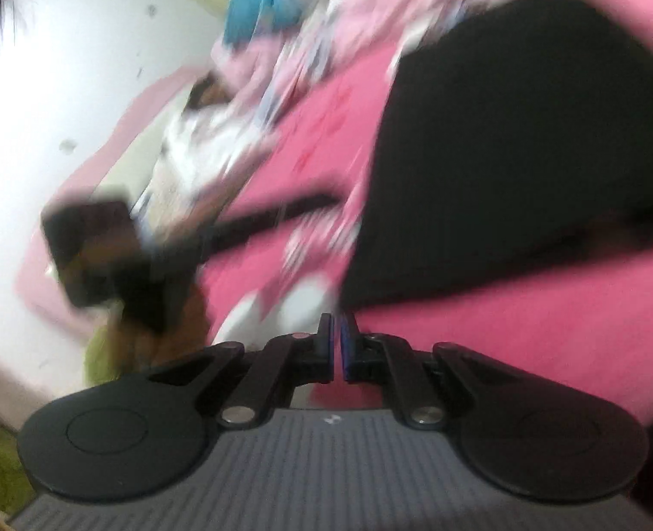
Of the spot at pixel column 494, row 24 and the spot at pixel column 330, row 328, nearest the camera position is the spot at pixel column 330, row 328.
The range from the camera to the spot at pixel column 579, row 246 is 9.5 cm.
From the lens, the spot at pixel column 576, row 97 is about 10.9 cm away.
